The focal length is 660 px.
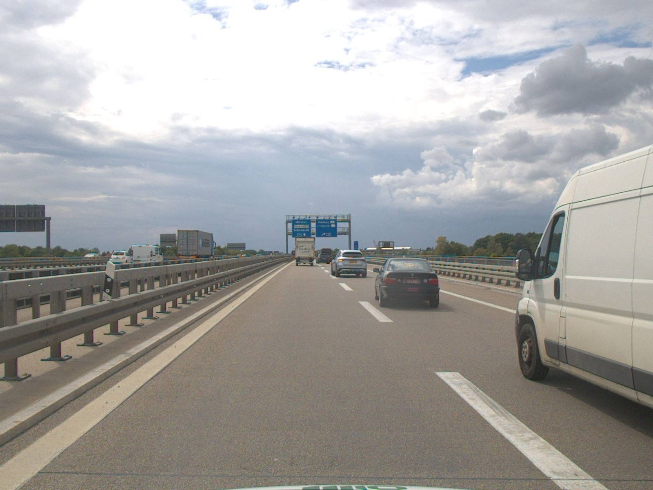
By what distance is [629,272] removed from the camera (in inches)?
226

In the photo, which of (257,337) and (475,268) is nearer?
(257,337)

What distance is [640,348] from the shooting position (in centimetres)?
551

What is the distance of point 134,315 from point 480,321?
7.42 m

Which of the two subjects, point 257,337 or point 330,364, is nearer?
point 330,364

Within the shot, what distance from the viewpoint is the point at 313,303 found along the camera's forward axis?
19.3 metres

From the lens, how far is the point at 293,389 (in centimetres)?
731

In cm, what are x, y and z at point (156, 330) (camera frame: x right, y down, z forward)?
(-307, 147, 1186)

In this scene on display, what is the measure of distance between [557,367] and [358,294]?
631 inches

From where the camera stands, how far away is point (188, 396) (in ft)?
22.6

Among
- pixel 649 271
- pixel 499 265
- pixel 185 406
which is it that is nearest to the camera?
pixel 649 271

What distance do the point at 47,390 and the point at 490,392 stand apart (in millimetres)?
4701

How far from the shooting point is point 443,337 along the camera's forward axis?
11885mm

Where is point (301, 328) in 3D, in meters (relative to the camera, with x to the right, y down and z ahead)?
(-0.51, 1.58, 13.17)

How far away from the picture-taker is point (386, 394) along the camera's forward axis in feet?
23.4

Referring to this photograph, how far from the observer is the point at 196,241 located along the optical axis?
77755 mm

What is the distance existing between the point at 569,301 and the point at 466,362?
7.82ft

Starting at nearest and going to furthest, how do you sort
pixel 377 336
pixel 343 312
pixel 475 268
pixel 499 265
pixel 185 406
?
pixel 185 406, pixel 377 336, pixel 343 312, pixel 499 265, pixel 475 268

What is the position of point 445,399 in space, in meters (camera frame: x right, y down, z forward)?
(1.24, 1.53, 6.91)

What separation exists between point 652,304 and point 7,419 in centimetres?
544

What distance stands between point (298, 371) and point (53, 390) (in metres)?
2.95

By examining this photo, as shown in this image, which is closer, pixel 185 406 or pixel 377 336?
pixel 185 406

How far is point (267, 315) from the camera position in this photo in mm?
15687
